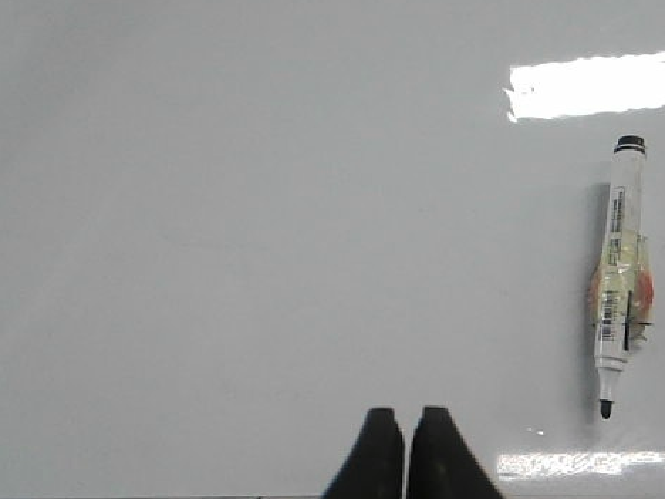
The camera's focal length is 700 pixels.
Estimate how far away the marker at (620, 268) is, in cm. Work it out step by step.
Actual size ≈ 11.5 cm
Edge pixels: (620, 138), (620, 374)
Size in pixels = 374 − 138 = 236 px
Depth = focal length × actual size ÷ size in pixels = 700 × 11.5 ÷ 236 = 34.1 cm
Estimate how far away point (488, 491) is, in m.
0.086
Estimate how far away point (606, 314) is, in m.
0.321
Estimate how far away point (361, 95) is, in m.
0.396
